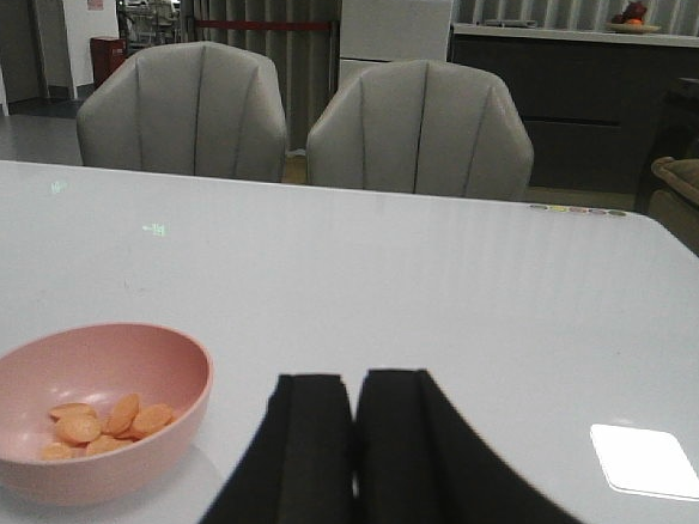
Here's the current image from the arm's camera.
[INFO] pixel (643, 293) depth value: 2.0 ft
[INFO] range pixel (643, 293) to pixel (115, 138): 3.7 ft
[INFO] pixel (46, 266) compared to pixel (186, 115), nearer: pixel (46, 266)
